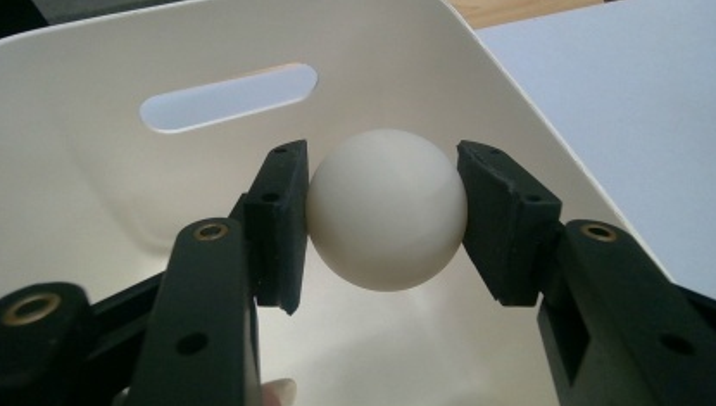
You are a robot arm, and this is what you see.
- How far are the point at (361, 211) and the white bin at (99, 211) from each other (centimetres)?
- 16 centimetres
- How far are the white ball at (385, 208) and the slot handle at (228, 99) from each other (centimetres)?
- 24 centimetres
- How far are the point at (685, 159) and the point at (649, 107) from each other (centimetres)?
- 6 centimetres
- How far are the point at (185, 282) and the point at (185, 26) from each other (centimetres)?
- 12 centimetres
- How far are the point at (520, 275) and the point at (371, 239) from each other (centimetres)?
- 4 centimetres
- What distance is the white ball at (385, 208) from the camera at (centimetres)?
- 10 centimetres
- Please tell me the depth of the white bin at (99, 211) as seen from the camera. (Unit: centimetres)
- 19 centimetres
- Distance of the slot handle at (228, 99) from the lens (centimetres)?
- 29 centimetres
